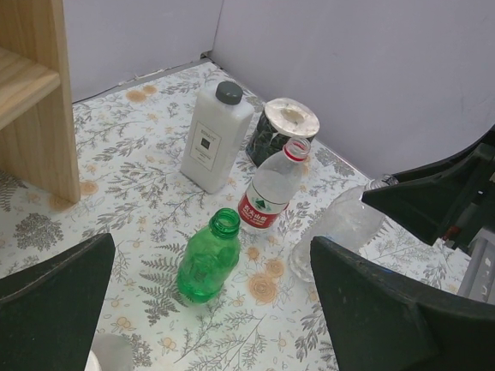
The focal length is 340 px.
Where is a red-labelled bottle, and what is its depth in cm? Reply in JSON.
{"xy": [275, 184], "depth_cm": 44.8}
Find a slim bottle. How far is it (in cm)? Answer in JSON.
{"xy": [212, 253], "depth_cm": 35.1}
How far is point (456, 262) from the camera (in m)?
0.60
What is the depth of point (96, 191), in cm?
51.2
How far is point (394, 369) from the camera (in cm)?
8.1
